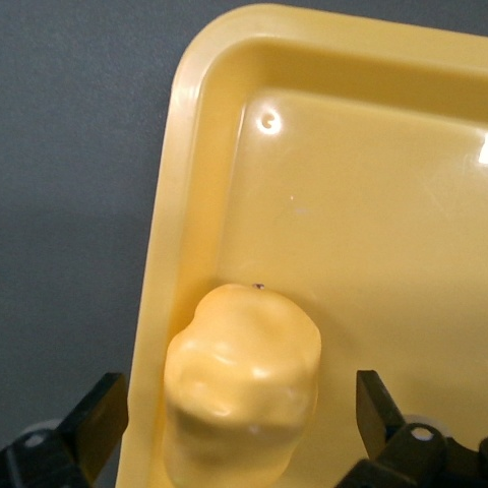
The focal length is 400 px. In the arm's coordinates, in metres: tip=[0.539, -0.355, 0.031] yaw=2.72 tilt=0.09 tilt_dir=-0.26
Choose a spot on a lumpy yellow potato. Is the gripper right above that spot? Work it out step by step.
Lumpy yellow potato: pixel (242, 382)
Where the gripper would land: (242, 397)
Error right in the picture ≈ 0.002 m
Error up in the picture ≈ 0.013 m
Picture right, in the arm's axes = (cos(yaw), sin(yaw)) = (cos(2.72), sin(2.72)) = (-0.912, 0.409)
Picture up, in the arm's axes = (-sin(yaw), cos(yaw)) = (-0.409, -0.912)
Move = error right · picture right + error up · picture up = 0.002 · (-0.912, 0.409) + 0.013 · (-0.409, -0.912) = (-0.007, -0.011) m
New position = tip + move = (0.539, -0.355) + (-0.007, -0.011) = (0.532, -0.366) m
Length of the move = √((-0.007)² + (-0.011)²) = 0.013 m
Lined up (within 0.02 m)? 0.013 < 0.02, so yes
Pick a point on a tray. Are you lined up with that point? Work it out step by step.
Tray: pixel (397, 254)
Where the gripper would land: (242, 397)
Error right in the picture ≈ 0.069 m
Error up in the picture ≈ 0.055 m
Picture right, in the arm's axes = (cos(yaw), sin(yaw)) = (cos(2.72), sin(2.72)) = (-0.912, 0.409)
Picture up, in the arm's axes = (-sin(yaw), cos(yaw)) = (-0.409, -0.912)
Move = error right · picture right + error up · picture up = 0.069 · (-0.912, 0.409) + 0.055 · (-0.409, -0.912) = (-0.085, -0.022) m
New position = tip + move = (0.539, -0.355) + (-0.085, -0.022) = (0.454, -0.377) m
Length of the move = √((-0.085)² + (-0.022)²) = 0.088 m
Lined up (within 0.02 m)? 0.088 ≥ 0.02, so no
